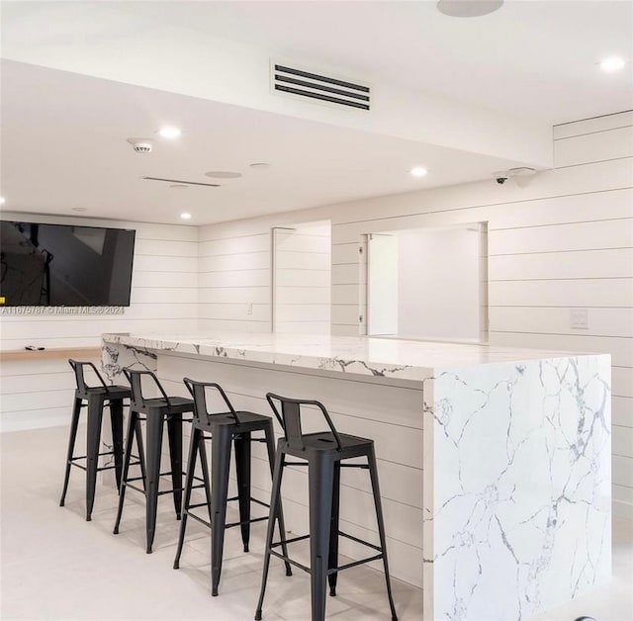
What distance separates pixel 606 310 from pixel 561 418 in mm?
1642

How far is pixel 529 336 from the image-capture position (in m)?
4.60

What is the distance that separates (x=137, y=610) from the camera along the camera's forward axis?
108 inches

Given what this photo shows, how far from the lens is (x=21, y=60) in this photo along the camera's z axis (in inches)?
96.3

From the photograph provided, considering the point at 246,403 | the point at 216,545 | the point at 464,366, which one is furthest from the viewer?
the point at 246,403

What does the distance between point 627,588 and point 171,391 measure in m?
2.85

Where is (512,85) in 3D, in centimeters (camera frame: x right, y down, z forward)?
(105, -120, 358)

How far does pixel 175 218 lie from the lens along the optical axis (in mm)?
7168

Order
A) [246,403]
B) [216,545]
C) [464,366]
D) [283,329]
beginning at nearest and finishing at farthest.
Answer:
[464,366]
[216,545]
[246,403]
[283,329]

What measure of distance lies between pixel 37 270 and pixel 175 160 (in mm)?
3119

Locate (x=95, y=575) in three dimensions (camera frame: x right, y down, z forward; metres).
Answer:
(-1.03, 1.23, 3.12)

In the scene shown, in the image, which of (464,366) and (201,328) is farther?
(201,328)

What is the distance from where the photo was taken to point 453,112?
12.6ft

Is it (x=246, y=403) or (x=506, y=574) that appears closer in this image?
(x=506, y=574)

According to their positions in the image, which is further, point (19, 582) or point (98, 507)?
point (98, 507)

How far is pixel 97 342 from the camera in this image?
725 centimetres

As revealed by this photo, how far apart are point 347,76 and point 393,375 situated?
1.69 meters

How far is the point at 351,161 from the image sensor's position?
167 inches

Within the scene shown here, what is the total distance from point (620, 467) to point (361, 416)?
206 centimetres

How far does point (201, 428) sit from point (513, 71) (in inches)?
91.7

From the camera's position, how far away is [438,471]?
91.0 inches

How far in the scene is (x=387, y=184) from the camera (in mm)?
5094

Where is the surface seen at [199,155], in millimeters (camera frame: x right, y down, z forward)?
(-719, -950, 4109)
